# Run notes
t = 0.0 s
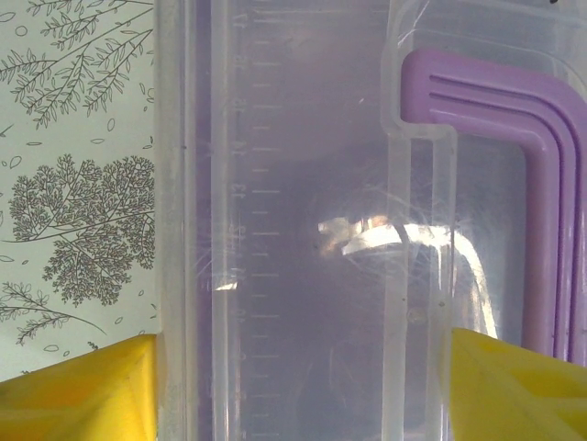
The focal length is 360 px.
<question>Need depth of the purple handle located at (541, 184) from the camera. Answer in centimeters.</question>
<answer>20.3 cm</answer>
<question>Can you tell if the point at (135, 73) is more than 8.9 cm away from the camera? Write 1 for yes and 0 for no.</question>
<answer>1</answer>
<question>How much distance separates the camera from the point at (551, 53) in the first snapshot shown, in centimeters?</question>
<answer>20.8 cm</answer>
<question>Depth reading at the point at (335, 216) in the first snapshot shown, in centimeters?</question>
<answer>18.6 cm</answer>
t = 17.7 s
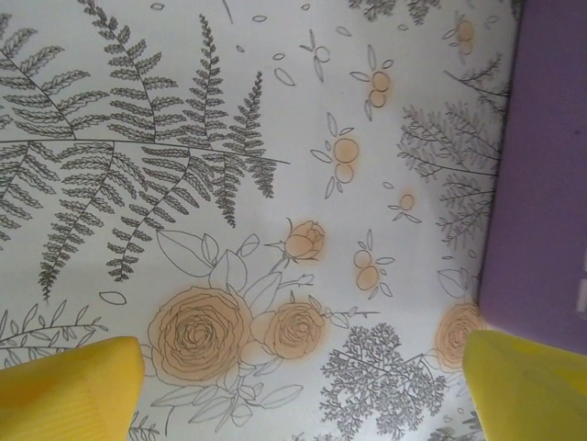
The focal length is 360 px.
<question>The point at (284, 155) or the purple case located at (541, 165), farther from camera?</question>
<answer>the purple case located at (541, 165)</answer>
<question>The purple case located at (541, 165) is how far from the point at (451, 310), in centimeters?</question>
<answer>8.7 cm</answer>
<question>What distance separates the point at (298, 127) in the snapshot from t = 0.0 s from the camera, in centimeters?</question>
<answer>18.8 cm</answer>
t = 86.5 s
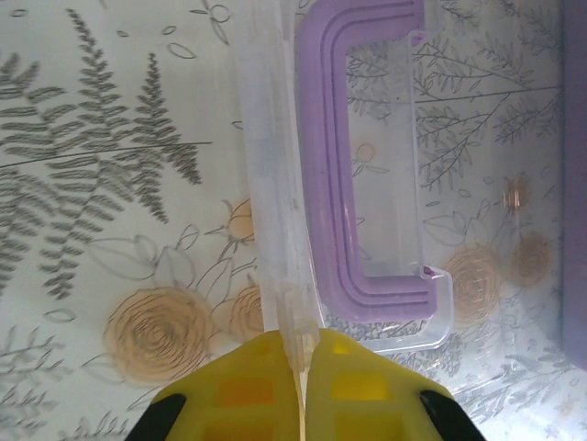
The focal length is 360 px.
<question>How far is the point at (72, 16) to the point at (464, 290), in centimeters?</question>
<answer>20.2 cm</answer>
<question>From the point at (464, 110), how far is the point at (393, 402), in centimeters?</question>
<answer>15.1 cm</answer>
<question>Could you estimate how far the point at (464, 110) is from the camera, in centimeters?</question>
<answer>17.0 cm</answer>
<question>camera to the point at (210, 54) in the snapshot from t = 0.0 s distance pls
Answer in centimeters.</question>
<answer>18.5 cm</answer>
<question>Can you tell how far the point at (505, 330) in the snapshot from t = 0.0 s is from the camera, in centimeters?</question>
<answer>21.0 cm</answer>
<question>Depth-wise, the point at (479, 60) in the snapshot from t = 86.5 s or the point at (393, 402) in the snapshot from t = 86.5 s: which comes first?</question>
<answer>the point at (393, 402) in the snapshot from t = 86.5 s</answer>
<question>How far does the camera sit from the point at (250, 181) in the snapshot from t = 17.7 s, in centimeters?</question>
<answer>14.4 cm</answer>
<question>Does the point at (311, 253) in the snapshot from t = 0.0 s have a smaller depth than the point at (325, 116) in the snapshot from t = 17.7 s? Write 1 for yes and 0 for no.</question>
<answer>0</answer>
